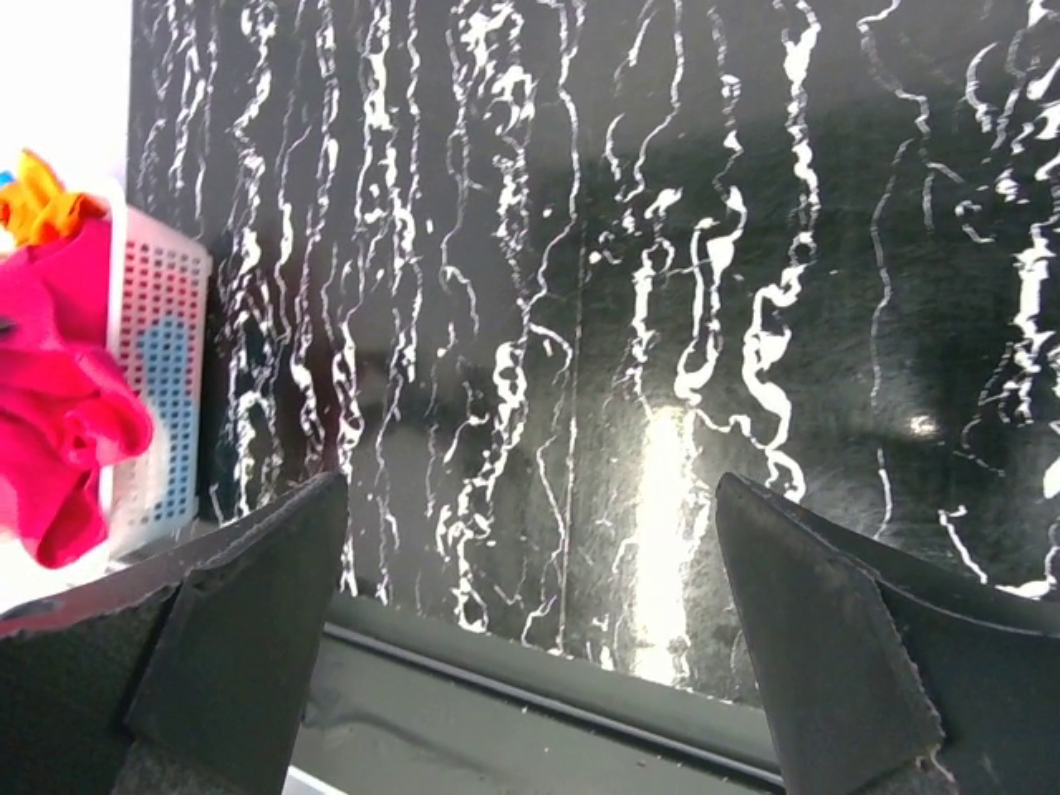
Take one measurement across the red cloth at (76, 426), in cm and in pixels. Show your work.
Real size ≈ 26.1 cm
Edge pixels: (76, 237), (76, 558)
Apparent size = 558 − 237 = 321 px
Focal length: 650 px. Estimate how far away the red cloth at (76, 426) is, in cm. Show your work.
Depth = focal length × real size / apparent size = 650 × 26.1 / 321 = 52.9 cm
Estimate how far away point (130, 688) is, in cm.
7.1
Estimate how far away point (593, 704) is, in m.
0.412
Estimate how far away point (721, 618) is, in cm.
36.5
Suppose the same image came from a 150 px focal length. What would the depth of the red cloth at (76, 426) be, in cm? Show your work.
Depth = focal length × real size / apparent size = 150 × 26.1 / 321 = 12.2 cm
